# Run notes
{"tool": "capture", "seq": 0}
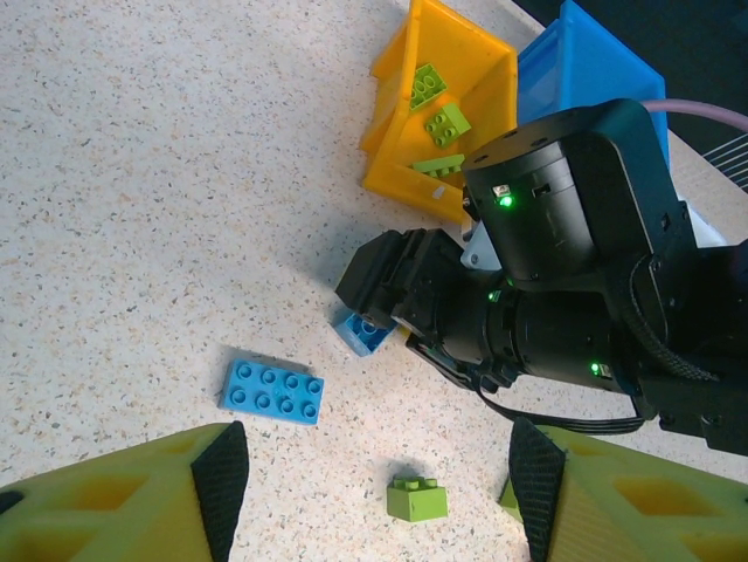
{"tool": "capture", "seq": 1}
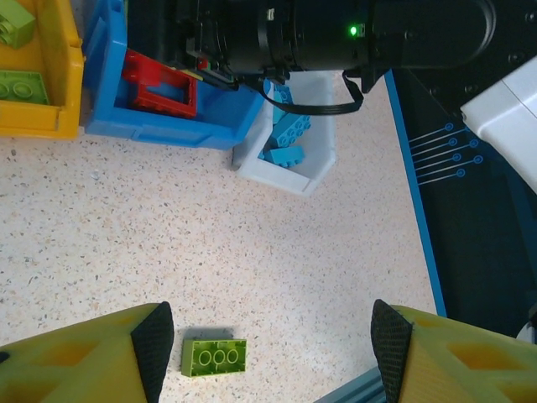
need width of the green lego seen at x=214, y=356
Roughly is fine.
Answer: 3 centimetres
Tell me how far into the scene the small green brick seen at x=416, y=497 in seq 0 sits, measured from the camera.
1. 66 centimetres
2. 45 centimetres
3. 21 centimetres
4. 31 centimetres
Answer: 4.
